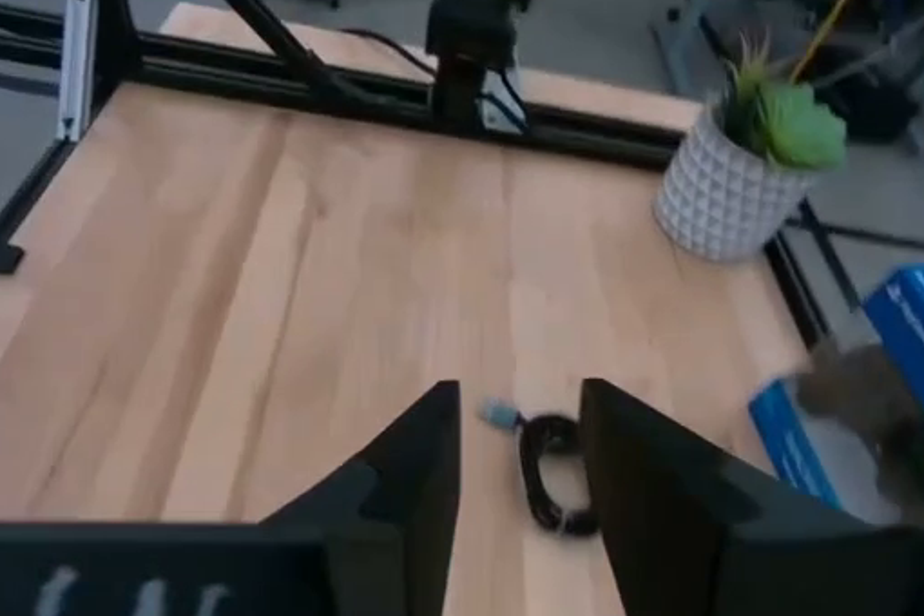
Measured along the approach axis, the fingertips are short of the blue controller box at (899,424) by 23.0 cm.
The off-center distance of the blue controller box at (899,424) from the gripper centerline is 27.5 cm to the right.
